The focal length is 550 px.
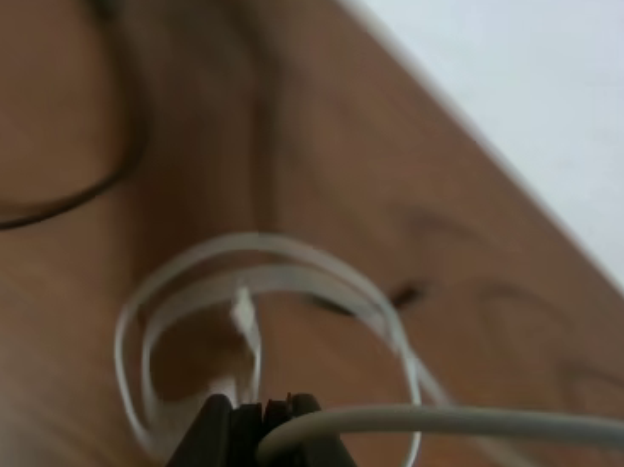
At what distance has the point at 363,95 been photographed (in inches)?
15.85

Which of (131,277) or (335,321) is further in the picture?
(335,321)

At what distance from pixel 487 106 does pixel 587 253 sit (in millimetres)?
180

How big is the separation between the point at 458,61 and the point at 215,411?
370 mm

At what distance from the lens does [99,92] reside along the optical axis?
1.007 ft

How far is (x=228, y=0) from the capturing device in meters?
0.354

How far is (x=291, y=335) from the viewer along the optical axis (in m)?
0.356

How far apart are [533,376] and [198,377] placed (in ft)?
0.940

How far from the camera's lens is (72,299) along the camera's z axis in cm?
29.0

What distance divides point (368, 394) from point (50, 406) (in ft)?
0.670

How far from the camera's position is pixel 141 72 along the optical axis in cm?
32.1

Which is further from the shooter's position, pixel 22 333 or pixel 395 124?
pixel 395 124

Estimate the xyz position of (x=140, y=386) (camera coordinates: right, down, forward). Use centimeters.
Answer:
(-9.7, 8.6, 30.4)

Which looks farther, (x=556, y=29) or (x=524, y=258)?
(x=524, y=258)

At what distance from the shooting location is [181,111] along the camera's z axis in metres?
0.331

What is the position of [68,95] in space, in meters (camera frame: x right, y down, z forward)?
(-0.136, -0.077, 0.298)

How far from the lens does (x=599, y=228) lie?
18.56 inches
